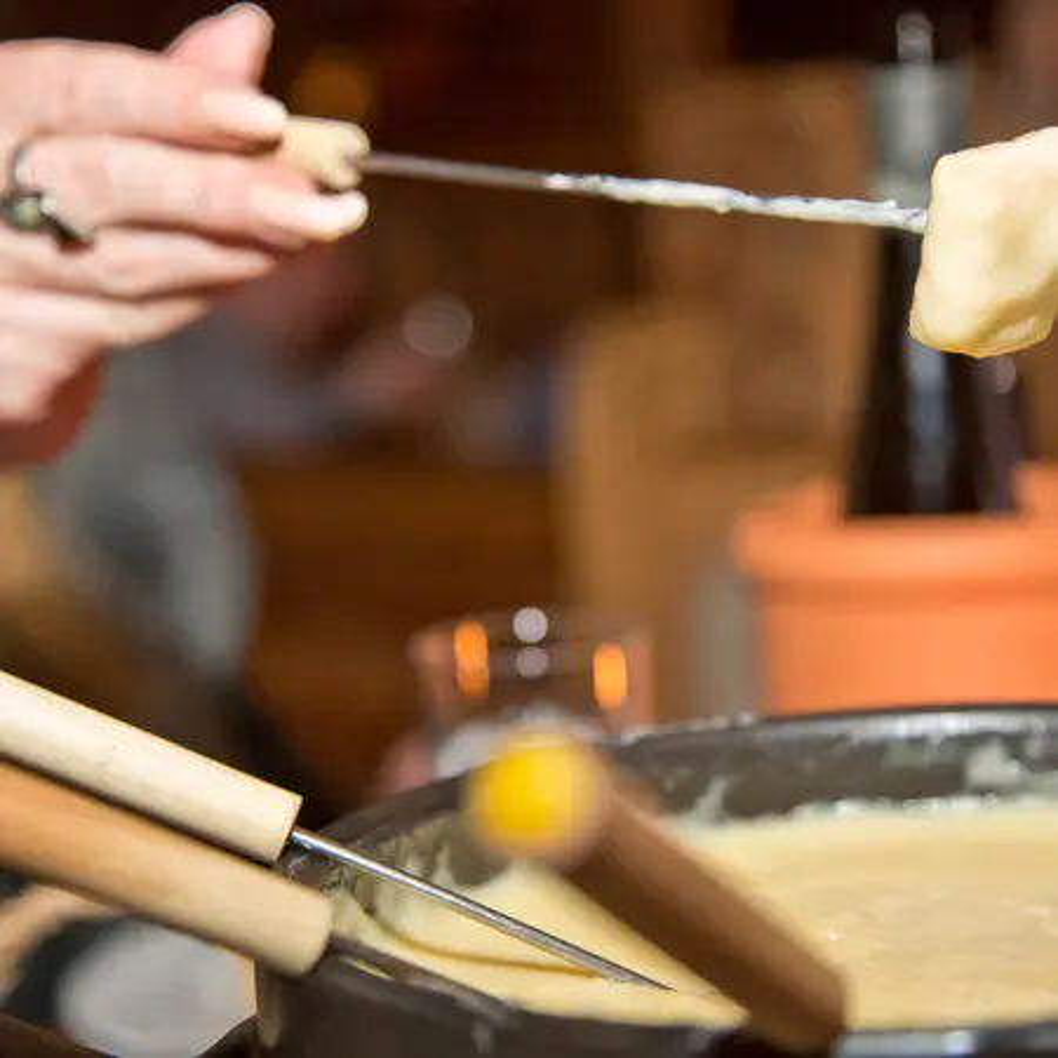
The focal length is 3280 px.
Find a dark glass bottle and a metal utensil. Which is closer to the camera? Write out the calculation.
Dark glass bottle: at (908, 379), depth ~ 108.2 cm
Metal utensil: at (356, 161), depth ~ 90.9 cm
Depths: 90.9 < 108.2
Closer to the camera: metal utensil
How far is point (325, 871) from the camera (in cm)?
71.6
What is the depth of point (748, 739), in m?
0.812
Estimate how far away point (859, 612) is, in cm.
98.6
